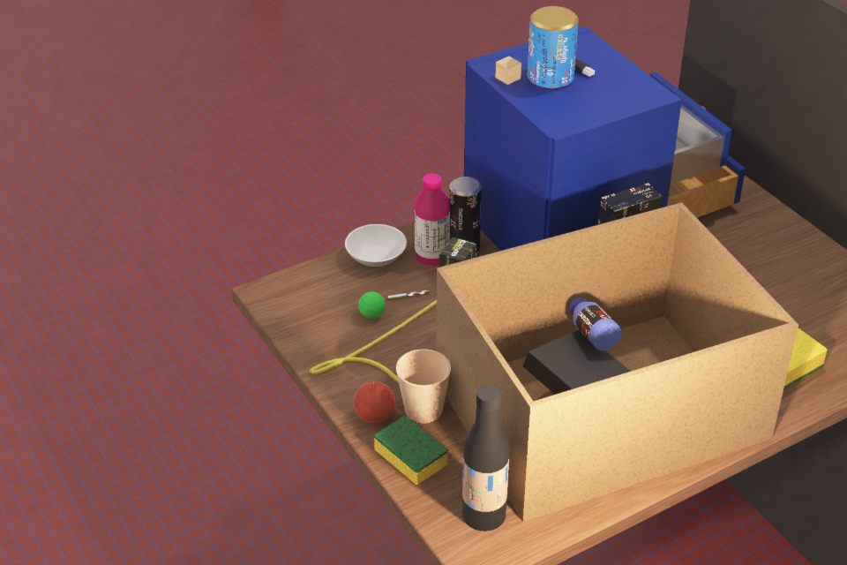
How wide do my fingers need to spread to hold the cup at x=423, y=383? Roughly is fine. About 7cm.
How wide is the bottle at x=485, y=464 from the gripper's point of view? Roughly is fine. About 6cm across.
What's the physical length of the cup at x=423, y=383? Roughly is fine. Looks like 11cm.
